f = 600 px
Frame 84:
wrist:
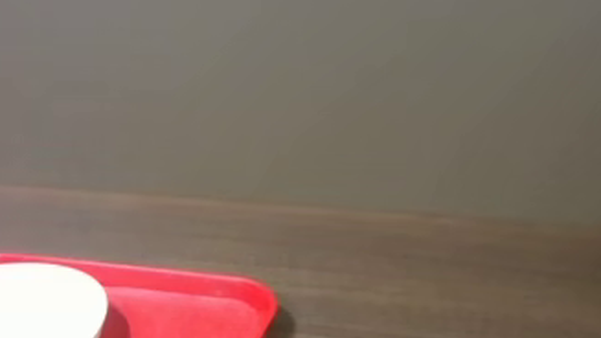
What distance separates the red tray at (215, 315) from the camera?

17.9 inches

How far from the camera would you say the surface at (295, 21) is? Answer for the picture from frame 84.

23.3 inches

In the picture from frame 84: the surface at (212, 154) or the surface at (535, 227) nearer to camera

The surface at (535, 227)

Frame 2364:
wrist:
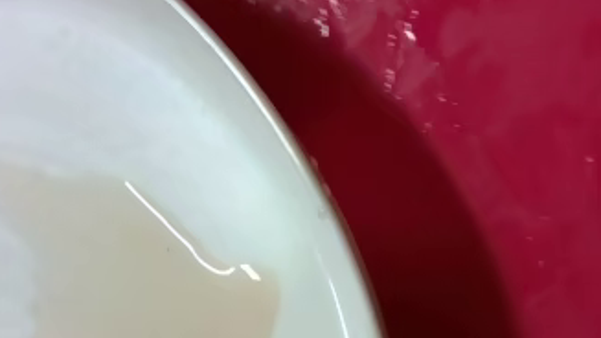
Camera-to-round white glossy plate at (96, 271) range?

4.7 inches

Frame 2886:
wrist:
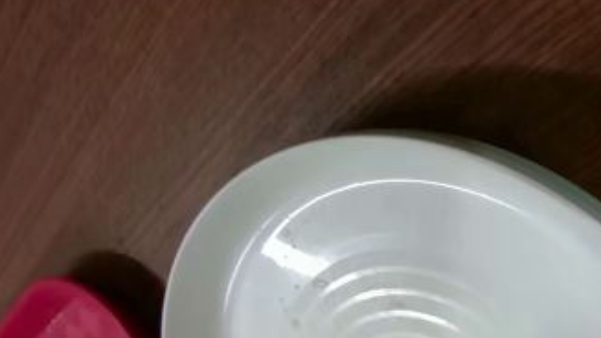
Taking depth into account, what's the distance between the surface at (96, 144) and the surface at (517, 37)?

7.1 inches

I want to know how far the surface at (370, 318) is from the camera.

7.4 inches

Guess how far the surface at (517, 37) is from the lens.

6.0 inches

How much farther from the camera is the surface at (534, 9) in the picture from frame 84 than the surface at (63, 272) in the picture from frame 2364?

15.7 inches

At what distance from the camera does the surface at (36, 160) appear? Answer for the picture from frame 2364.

4.8 inches

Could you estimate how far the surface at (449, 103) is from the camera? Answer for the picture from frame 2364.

3.5 inches

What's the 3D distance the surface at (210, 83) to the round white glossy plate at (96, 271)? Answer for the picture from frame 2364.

1.7 inches

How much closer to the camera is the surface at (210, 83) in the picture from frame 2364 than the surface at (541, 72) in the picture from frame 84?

17.0 inches

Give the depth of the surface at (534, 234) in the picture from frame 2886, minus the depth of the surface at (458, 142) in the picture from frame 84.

-17.3 inches

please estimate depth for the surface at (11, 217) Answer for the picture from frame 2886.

12.4 inches

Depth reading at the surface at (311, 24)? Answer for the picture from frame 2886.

7.4 inches

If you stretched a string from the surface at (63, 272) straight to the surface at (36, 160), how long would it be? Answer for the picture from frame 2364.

0.9 inches

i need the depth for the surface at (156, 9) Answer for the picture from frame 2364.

4.2 inches

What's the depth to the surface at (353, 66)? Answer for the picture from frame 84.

23.1 inches

